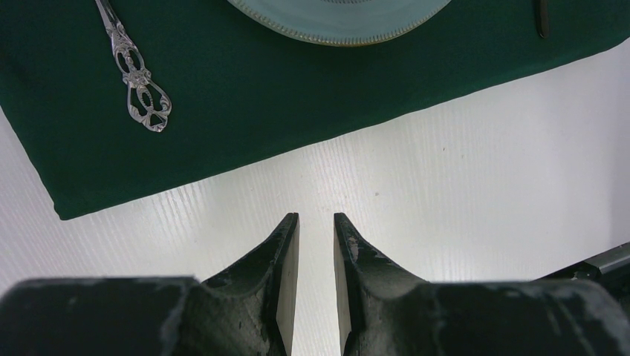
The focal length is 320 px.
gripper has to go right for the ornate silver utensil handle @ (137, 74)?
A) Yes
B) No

B)

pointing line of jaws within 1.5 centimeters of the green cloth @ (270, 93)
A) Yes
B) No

B)

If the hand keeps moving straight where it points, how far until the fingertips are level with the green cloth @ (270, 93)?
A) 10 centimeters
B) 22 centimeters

A)

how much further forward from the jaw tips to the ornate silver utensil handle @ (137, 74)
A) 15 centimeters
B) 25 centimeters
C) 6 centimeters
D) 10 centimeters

D)

